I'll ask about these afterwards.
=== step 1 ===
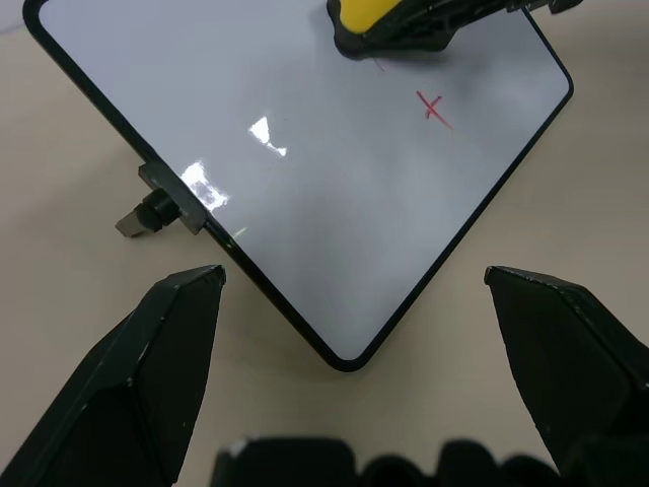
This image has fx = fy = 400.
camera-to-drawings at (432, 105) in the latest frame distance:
19.0 cm
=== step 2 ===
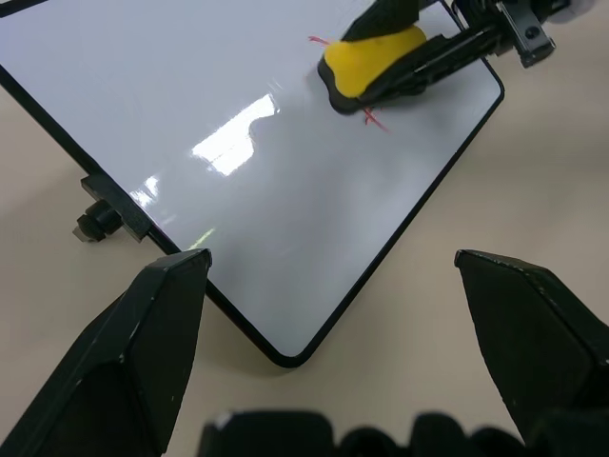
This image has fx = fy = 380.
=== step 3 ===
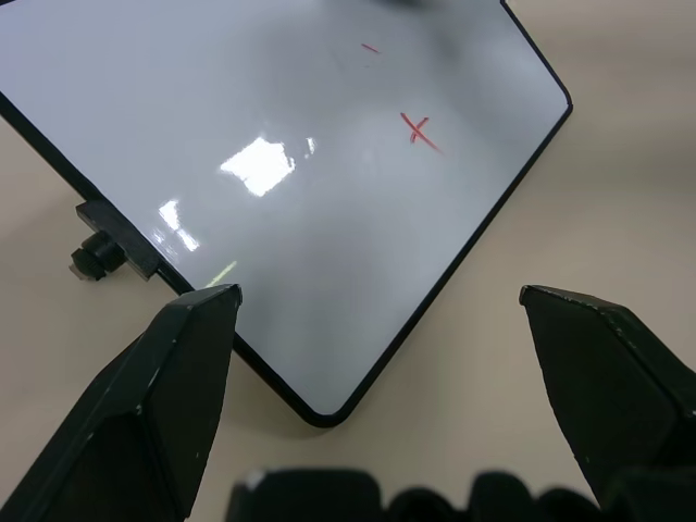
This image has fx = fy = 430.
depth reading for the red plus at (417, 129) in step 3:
20.4 cm
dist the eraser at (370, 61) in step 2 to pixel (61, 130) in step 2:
14.7 cm
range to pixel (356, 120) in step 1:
16.9 cm
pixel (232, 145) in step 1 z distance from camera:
14.3 cm
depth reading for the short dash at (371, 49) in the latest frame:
20.1 cm
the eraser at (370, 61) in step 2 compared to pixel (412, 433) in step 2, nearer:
Pixel (412, 433) in step 2
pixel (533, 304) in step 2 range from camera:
7.2 cm
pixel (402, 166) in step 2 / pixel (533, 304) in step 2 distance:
15.0 cm
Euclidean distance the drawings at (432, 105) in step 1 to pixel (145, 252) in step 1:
15.5 cm
